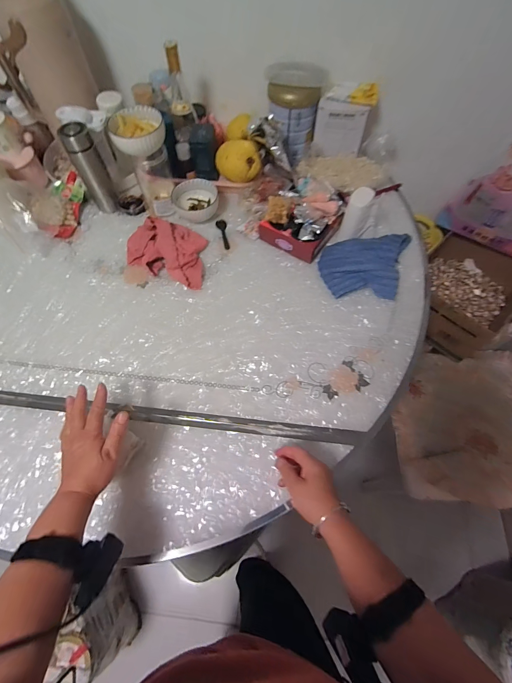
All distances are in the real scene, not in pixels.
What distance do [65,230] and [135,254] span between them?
0.670ft

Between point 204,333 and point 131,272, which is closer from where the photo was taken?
point 204,333

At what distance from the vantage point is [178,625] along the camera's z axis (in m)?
1.031

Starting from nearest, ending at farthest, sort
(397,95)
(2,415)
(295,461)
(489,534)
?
1. (295,461)
2. (2,415)
3. (489,534)
4. (397,95)

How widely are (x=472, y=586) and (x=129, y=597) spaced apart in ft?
3.571

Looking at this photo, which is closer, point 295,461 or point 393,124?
point 295,461

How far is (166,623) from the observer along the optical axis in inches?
40.60

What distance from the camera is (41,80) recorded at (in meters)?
0.706

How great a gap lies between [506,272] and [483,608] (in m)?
1.007

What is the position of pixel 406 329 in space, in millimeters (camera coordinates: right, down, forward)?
(312, -24, 661)

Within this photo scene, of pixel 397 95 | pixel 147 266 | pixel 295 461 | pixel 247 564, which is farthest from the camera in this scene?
pixel 397 95

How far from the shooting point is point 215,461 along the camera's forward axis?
55.6 centimetres

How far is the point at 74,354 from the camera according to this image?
641 millimetres

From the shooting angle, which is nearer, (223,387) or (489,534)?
(223,387)

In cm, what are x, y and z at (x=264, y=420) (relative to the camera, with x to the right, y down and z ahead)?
(1.6, 14.5, 58.7)

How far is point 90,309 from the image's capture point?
69.3cm

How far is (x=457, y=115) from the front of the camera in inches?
49.05

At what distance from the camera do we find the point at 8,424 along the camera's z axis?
1.914 ft

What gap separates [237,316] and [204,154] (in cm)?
41.6

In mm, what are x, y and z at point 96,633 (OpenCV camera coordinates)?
(-398, 728, 795)

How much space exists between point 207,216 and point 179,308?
10.58 inches

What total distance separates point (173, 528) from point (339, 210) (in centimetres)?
71.1

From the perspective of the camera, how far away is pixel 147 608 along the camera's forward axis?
104.3 centimetres
